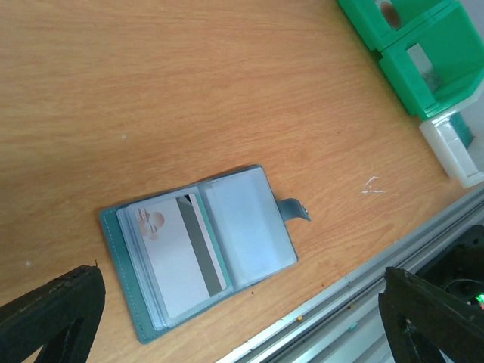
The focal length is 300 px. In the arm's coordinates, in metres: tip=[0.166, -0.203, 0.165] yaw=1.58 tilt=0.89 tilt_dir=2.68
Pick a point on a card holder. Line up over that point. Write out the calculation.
Card holder: pixel (204, 249)
Spot straight below the gripper: (143, 277)
Error right in the image ≈ 0.046 m
Error up in the image ≈ 0.022 m
Image right, in the arm's axes = (cos(yaw), sin(yaw)) = (cos(1.58), sin(1.58)) = (-0.009, 1.000)
Image up, in the arm's axes = (-sin(yaw), cos(yaw)) = (-1.000, -0.009)
Move = error right * image right + error up * image up = 0.046 * (-0.009, 1.000) + 0.022 * (-1.000, -0.009) = (-0.022, 0.046) m
Target = tip + move = (0.166, -0.203) + (-0.022, 0.046) = (0.144, -0.157) m
Distance to move = sqrt((-0.022)^2 + 0.046^2) = 0.051 m
Already lined up (within 0.02 m)? 0.051 >= 0.02, so no
